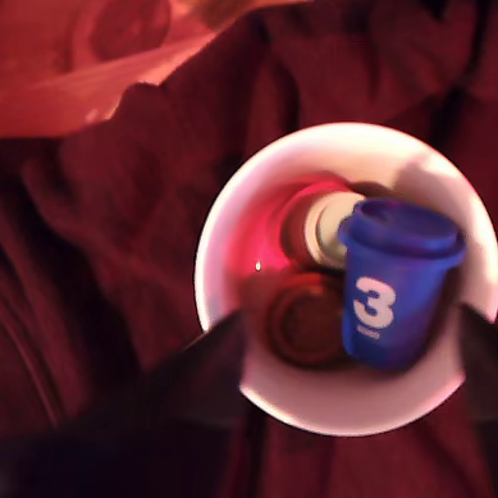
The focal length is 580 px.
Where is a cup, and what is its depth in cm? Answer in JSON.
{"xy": [403, 247], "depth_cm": 15.3}
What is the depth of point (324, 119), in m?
0.232
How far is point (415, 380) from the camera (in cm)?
16.0
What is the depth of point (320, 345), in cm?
17.8
